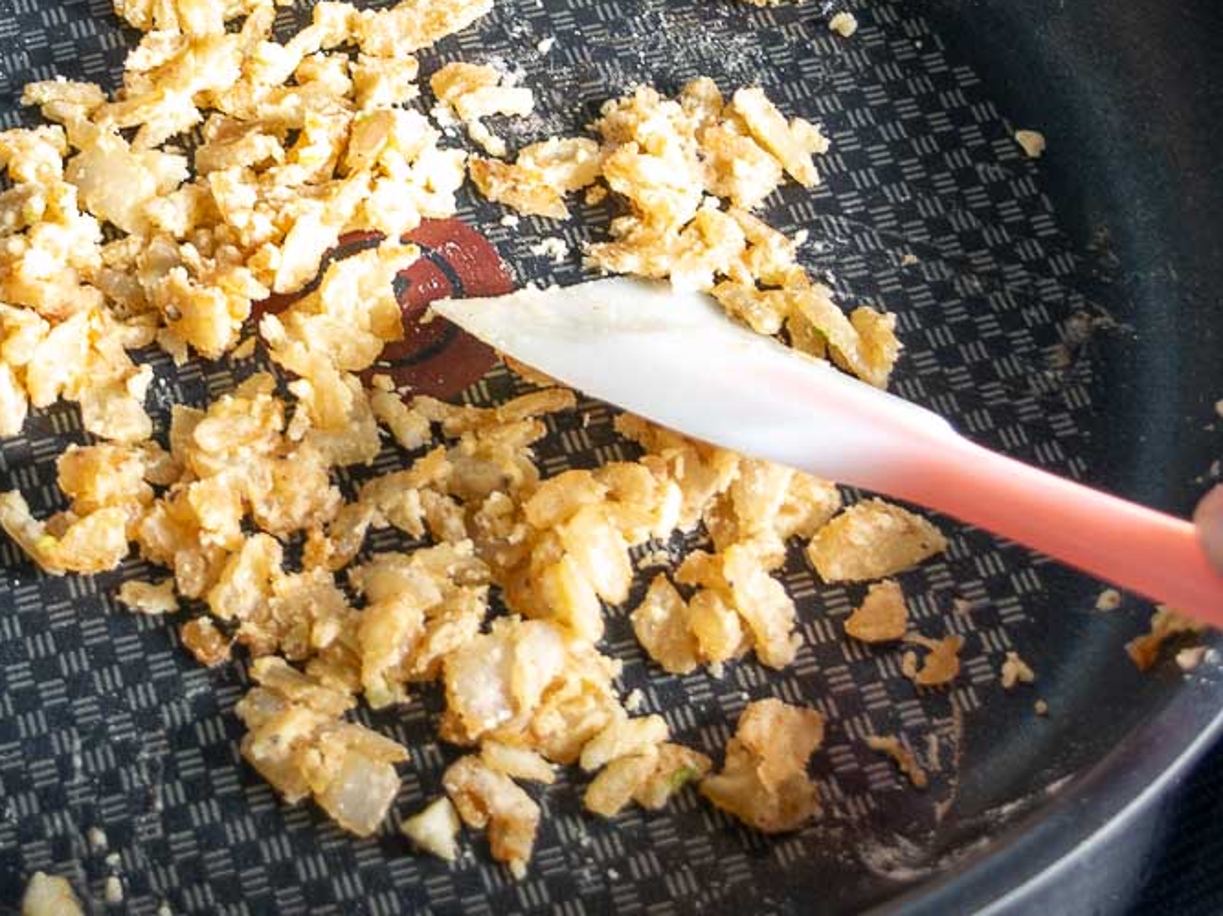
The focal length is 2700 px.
<question>Could you tell me how long the white spatula head is in the real world? A rough figure will do. Tell me briefly.</question>
<answer>around 8 cm</answer>
<question>Compute the depth of the crumbly food mixture in camera coordinates. A rough figure will do. Tell me briefly.</question>
<answer>Maybe 41 cm.</answer>
